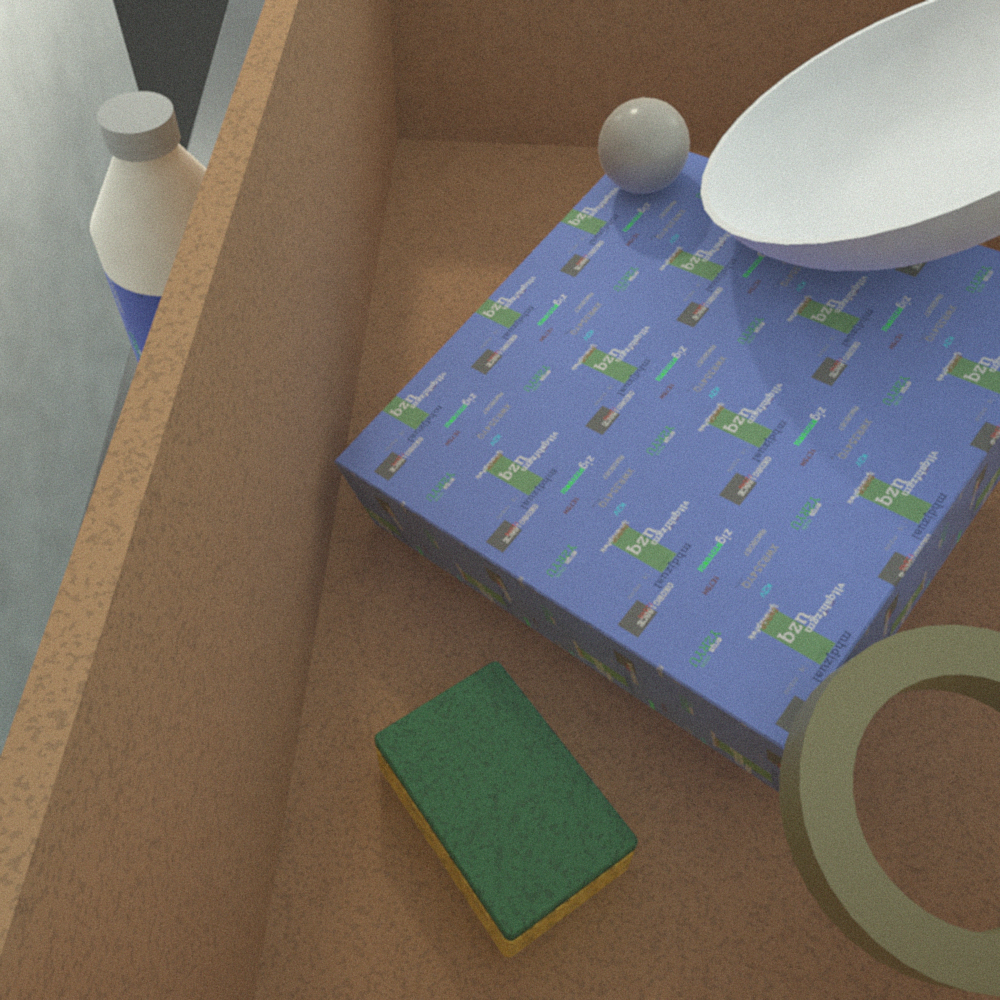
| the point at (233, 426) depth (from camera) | 30.7 centimetres |
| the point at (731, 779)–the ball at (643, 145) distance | 28.1 centimetres |
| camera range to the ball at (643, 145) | 46.0 centimetres |
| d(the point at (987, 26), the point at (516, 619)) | 33.2 centimetres |
